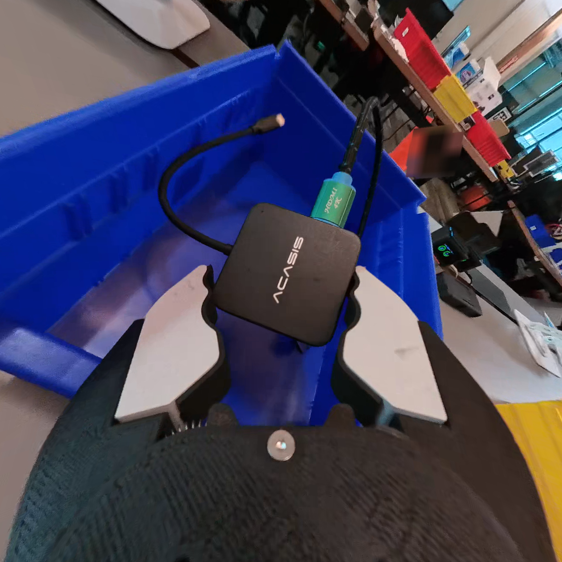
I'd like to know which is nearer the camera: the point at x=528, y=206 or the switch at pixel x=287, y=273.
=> switch at pixel x=287, y=273
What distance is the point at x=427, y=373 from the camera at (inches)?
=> 2.7
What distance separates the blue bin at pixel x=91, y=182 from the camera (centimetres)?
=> 9.6
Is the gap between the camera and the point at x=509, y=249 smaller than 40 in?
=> No.
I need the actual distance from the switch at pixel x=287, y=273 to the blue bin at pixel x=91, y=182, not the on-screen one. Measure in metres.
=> 0.089
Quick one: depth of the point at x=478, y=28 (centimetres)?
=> 496.9
